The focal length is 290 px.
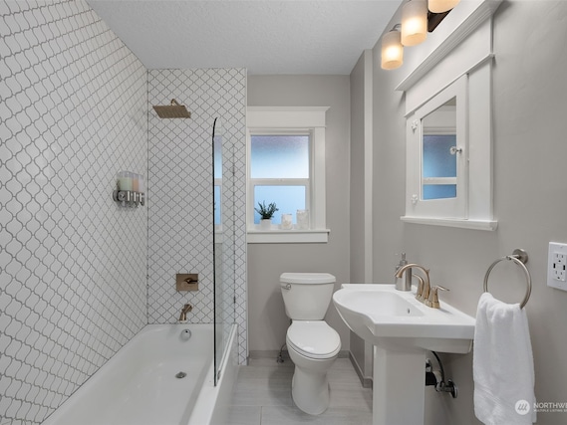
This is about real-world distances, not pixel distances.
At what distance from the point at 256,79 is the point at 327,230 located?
1502 mm

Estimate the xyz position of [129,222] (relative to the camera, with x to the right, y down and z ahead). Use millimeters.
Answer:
(-1159, 75, 2092)

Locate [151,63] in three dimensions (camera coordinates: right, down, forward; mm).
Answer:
(-1089, -1233, 2317)

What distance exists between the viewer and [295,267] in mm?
2590

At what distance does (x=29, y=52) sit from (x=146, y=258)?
161cm

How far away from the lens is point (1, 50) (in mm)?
1082

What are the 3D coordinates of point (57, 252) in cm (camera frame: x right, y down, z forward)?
(-113, 20, 138)

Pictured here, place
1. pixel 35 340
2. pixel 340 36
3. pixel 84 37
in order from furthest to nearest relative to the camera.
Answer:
pixel 340 36 > pixel 84 37 > pixel 35 340

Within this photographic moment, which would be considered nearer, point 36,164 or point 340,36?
point 36,164

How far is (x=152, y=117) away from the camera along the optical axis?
2.41 meters

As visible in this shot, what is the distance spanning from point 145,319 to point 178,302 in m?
0.31

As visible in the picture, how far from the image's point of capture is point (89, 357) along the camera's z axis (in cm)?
162

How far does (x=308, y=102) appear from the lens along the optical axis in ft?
8.53

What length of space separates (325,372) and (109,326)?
4.70ft

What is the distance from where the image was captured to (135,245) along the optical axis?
2188 mm

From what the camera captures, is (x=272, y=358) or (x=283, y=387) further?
(x=272, y=358)

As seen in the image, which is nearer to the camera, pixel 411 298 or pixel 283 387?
pixel 411 298

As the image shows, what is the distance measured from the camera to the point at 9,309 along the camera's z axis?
43.9 inches

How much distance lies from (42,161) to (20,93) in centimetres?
30

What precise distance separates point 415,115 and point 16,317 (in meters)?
2.09

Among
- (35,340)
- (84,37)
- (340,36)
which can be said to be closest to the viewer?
(35,340)

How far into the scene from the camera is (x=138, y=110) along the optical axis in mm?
2241

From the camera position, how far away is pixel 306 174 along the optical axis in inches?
108
